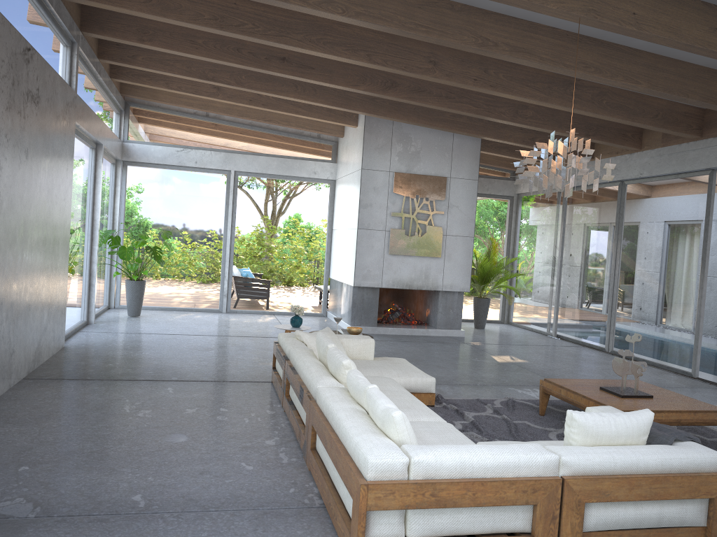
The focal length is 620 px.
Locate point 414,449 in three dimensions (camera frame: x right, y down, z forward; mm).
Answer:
(260, 838, 2863)

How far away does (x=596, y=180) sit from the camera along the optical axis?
4.85 meters

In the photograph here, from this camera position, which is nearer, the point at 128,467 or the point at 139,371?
the point at 128,467

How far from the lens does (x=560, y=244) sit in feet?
37.0

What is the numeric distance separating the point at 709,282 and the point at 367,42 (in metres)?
10.1

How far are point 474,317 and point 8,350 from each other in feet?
27.7

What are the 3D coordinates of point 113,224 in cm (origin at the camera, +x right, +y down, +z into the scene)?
(-441, -79, 1116)

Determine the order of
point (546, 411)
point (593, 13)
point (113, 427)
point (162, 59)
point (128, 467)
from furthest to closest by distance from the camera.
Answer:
point (162, 59) → point (546, 411) → point (593, 13) → point (113, 427) → point (128, 467)

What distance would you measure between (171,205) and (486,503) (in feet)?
32.1

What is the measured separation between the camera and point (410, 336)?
10.2 m

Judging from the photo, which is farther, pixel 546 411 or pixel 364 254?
pixel 364 254

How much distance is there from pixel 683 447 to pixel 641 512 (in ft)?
1.39

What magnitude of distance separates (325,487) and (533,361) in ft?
19.0

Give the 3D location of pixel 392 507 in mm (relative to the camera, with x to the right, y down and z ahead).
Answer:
(149, 1051, 2722)

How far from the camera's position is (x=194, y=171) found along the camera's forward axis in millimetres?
11509

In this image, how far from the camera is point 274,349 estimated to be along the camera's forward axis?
6.24 meters

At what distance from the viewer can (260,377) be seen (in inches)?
256

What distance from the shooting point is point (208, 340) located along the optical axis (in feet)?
27.9

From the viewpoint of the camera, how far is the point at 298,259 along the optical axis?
12045mm

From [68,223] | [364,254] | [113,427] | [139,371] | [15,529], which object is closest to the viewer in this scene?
[15,529]

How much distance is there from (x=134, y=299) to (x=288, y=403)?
6.10 m

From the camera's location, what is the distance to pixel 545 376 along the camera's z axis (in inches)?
298

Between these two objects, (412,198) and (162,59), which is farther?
(412,198)
